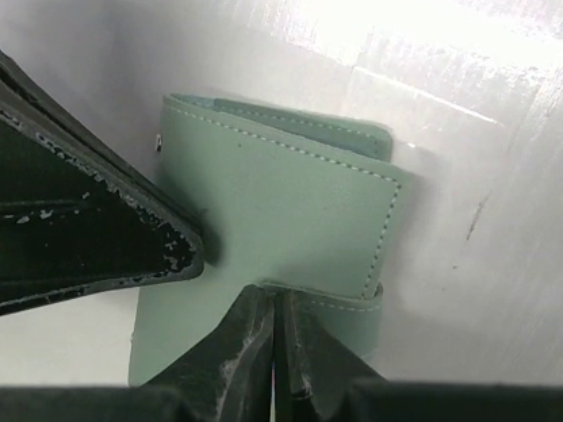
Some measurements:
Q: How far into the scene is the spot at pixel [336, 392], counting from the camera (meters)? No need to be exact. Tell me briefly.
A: Around 0.07 m.
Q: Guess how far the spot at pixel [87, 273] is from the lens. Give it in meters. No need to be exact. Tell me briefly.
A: 0.14 m from the camera.
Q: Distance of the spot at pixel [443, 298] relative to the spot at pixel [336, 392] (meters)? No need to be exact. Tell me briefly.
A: 0.09 m or so.
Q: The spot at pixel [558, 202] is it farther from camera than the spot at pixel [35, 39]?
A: No.
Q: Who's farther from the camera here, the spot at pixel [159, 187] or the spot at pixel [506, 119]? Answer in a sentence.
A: I'd go with the spot at pixel [159, 187].
